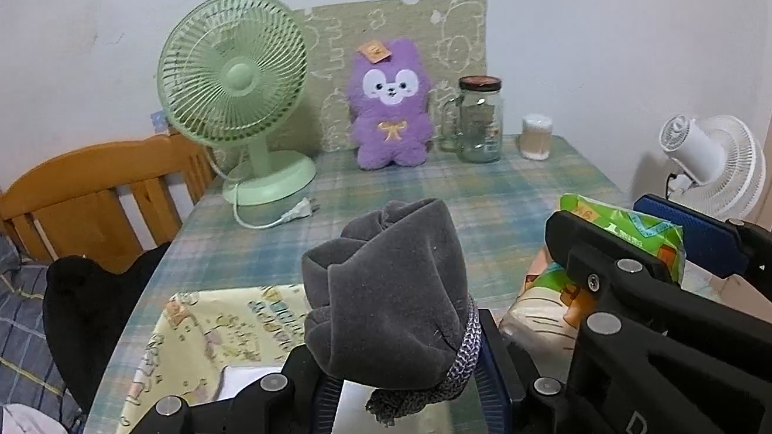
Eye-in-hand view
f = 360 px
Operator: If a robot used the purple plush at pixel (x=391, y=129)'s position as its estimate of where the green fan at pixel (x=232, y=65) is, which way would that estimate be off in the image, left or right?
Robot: right
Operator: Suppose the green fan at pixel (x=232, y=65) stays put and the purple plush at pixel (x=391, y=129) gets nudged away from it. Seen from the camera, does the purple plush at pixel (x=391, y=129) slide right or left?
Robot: right
